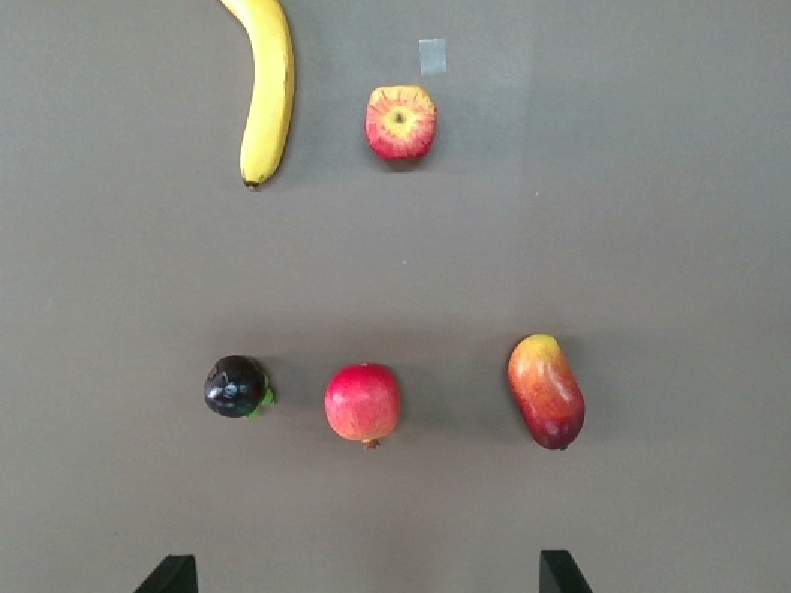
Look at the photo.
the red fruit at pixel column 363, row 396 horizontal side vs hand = left
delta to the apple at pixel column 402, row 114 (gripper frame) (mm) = 4 to the right, 232 up and 357 forward
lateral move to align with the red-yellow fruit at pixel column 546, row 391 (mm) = 142 to the right
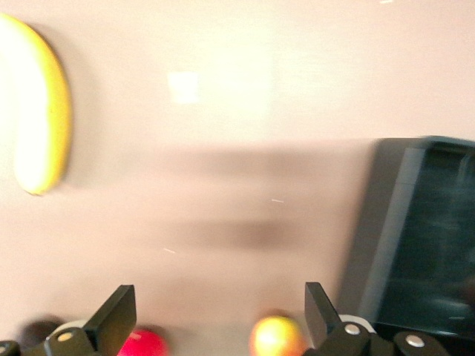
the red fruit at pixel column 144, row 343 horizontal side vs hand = left
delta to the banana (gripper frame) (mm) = 198 to the left, 152 up and 145 forward
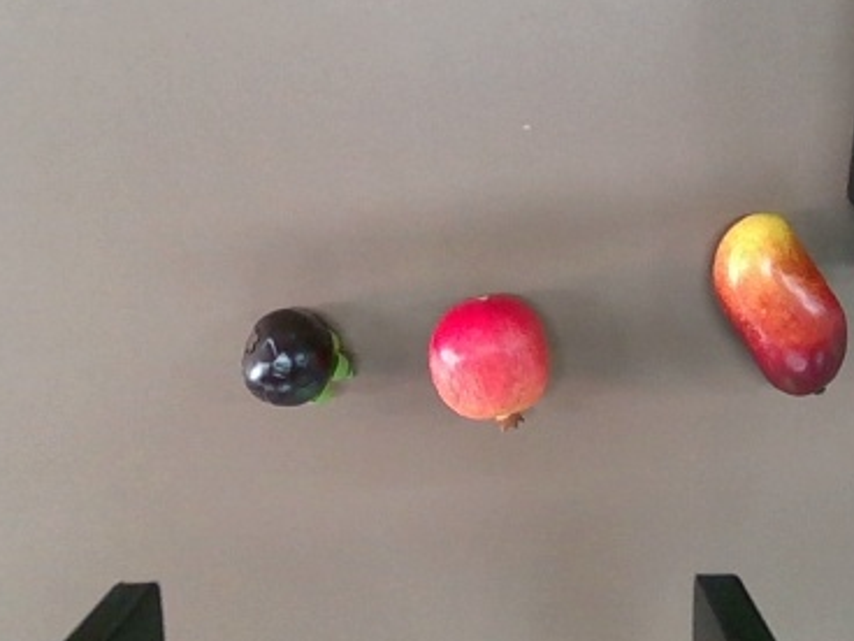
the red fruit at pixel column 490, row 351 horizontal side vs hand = right
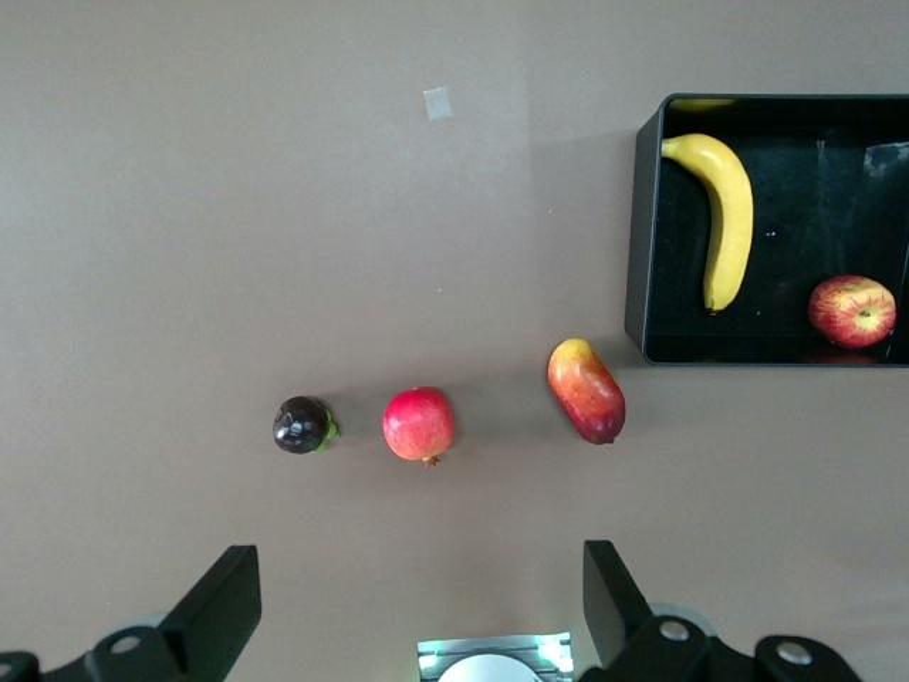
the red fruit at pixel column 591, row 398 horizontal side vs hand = right
